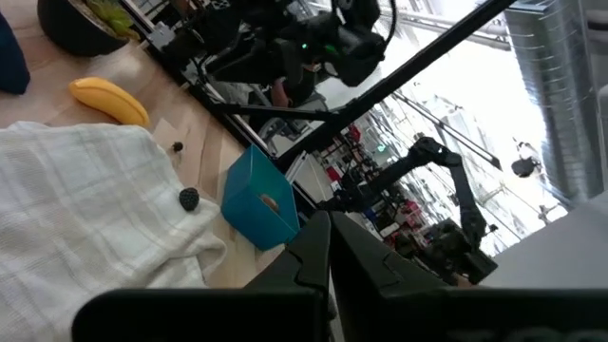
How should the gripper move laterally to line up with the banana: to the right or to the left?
Left
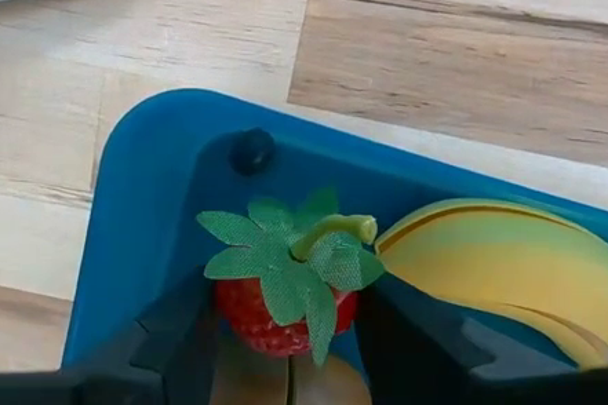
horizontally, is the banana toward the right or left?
Right
